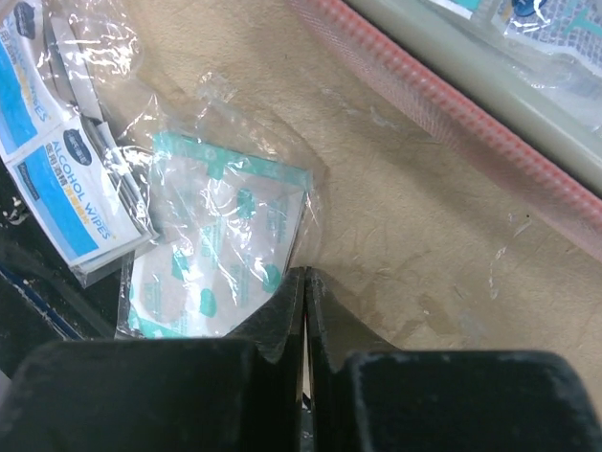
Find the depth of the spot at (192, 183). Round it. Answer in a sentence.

The distance from the camera to the spot at (192, 183) is 6 inches.

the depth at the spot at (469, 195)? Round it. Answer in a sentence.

Looking through the camera, the spot at (469, 195) is about 5 inches away.

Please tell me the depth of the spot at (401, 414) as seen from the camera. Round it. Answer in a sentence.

The camera is separated from the spot at (401, 414) by 1 inch.

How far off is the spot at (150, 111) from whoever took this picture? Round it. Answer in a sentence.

The distance from the camera to the spot at (150, 111) is 6 inches.

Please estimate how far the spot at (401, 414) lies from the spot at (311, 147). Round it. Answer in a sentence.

The spot at (311, 147) lies at a distance from the spot at (401, 414) of about 5 inches.

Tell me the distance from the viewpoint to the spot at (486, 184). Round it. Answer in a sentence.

Measured from the camera, the spot at (486, 184) is 5 inches away.

